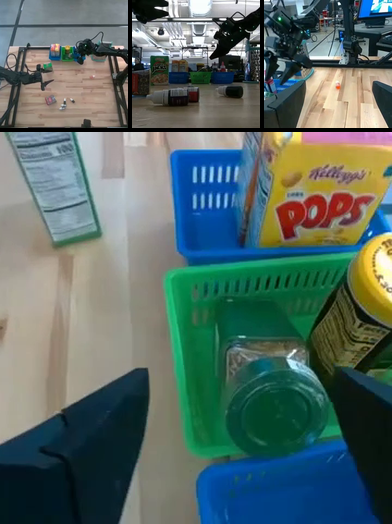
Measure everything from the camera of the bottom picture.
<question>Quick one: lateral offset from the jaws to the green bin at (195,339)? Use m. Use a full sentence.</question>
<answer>The side offset from the fingertips to the green bin at (195,339) works out to 0.026 metres left.</answer>
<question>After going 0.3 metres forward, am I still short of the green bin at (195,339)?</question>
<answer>No.</answer>
